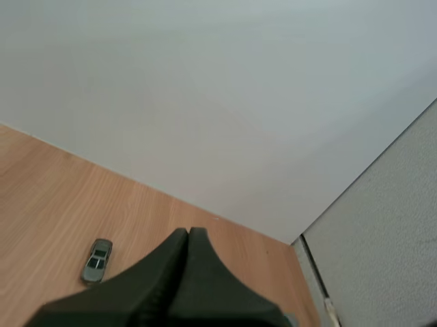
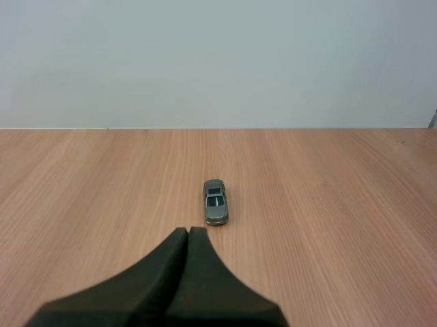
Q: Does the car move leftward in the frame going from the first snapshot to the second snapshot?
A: no
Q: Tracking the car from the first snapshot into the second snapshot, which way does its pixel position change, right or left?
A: right
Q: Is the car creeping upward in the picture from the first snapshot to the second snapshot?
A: yes
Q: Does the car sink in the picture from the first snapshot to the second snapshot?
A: no
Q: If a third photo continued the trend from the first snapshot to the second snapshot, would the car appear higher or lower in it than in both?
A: higher
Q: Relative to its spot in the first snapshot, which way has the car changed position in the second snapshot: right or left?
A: right
